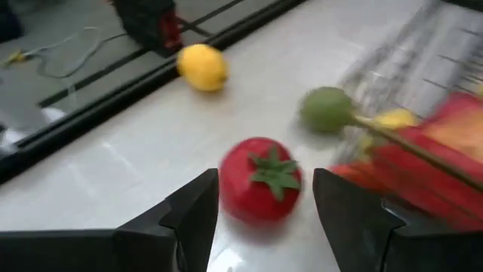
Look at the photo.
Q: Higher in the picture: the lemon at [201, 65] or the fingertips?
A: The lemon at [201, 65].
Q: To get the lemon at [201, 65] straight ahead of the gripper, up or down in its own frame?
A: Up.
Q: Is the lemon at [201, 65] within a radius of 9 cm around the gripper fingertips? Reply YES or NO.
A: NO.
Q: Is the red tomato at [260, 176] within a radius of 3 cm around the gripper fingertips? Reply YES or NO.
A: NO.
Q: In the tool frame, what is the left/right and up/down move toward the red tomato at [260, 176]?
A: 0.1 cm to the right, 2.5 cm down.
